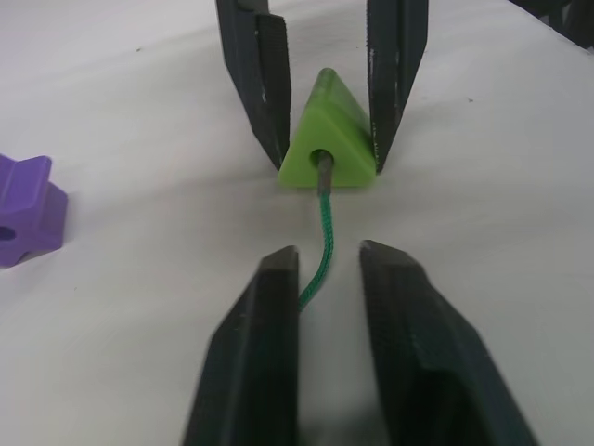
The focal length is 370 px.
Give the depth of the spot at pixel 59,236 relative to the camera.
132 mm
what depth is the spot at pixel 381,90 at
105 mm
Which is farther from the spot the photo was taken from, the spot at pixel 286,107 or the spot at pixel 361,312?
the spot at pixel 286,107
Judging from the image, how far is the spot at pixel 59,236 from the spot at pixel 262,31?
101 mm
